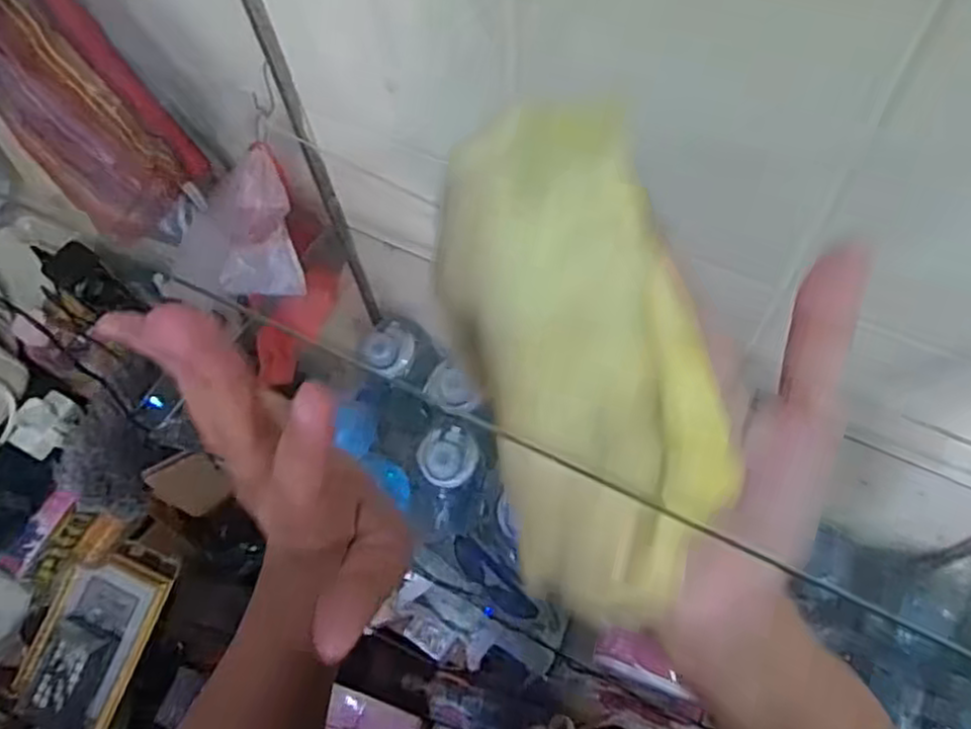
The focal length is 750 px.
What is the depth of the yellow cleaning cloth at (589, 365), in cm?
22.2
